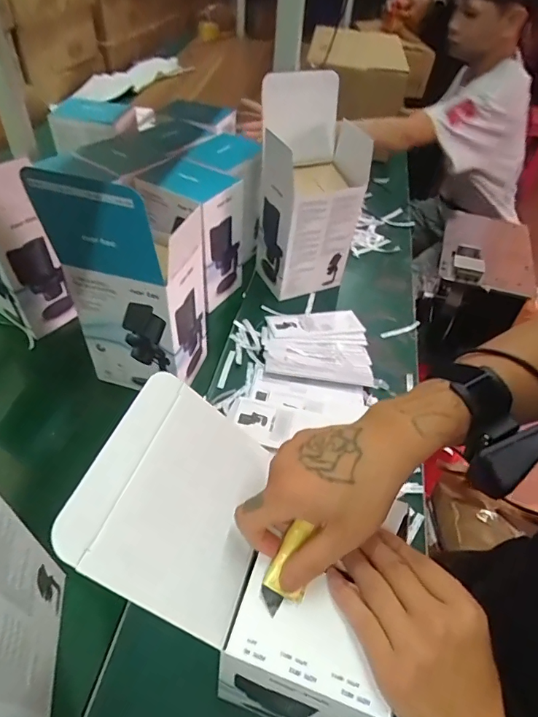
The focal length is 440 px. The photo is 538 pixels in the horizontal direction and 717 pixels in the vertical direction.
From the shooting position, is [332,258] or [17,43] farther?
[17,43]

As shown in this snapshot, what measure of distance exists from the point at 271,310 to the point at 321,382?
223 mm

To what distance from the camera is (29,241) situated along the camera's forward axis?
68.9 cm

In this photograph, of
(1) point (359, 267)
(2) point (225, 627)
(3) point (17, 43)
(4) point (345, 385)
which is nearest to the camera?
(2) point (225, 627)

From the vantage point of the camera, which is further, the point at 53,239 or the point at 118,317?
the point at 118,317

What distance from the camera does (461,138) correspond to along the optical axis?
3.743 feet

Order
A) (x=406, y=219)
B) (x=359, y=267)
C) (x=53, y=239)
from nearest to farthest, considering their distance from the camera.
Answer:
(x=53, y=239) < (x=359, y=267) < (x=406, y=219)

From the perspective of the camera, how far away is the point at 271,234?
0.837m

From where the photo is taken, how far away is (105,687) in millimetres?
442

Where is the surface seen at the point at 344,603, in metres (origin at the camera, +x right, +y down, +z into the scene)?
(0.051, 0.167, 0.300)

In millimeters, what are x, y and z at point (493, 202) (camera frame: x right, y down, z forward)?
(709, -491, 1386)

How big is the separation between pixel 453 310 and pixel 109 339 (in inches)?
34.50

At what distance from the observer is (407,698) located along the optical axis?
10.49 inches

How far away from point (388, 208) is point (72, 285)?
968mm

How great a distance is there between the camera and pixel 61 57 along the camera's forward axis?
5.204 feet

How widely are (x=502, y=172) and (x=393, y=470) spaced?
1.335 meters

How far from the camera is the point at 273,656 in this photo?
28.7 cm

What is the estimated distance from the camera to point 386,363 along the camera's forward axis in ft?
2.630

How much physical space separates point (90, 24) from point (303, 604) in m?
2.104

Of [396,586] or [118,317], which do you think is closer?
[396,586]

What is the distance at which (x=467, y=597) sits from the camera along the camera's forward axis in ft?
0.923

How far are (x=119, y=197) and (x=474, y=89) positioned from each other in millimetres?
1021

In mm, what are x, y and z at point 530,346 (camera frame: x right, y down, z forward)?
(203, -9, 342)
